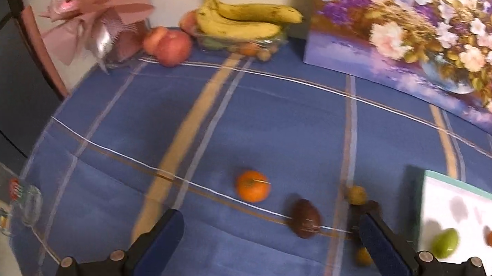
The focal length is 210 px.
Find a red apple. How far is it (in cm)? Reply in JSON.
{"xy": [171, 46], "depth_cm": 33.5}
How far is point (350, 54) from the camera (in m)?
0.34
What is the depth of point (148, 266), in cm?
6.5
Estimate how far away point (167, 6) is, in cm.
39.4
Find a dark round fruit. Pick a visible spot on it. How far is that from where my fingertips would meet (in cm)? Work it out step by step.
Where the fingertips would meet: at (268, 203), depth: about 13.1 cm
Dark round fruit: at (304, 218), depth: about 20.7 cm
Forward = object depth - fingertip depth = 20.7 - 13.1 = 7.6 cm
Right of the fingertips: about 3.7 cm
Down from the fingertips: about 3.8 cm
Straight-line distance = sqrt(forward^2 + right^2 + down^2) = sqrt(7.6^2 + 3.7^2 + 3.8^2) = 9.3 cm
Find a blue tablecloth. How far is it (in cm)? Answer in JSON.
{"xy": [273, 127], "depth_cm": 29.5}
